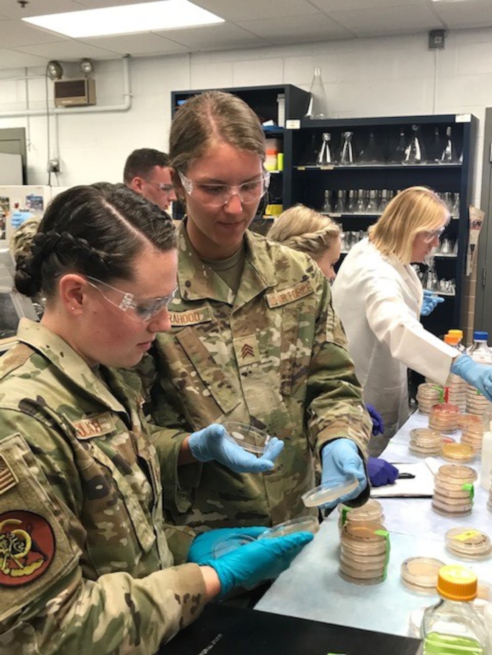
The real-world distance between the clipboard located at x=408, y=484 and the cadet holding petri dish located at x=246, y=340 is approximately 0.52 metres.
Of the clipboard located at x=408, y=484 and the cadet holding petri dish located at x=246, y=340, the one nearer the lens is the cadet holding petri dish.
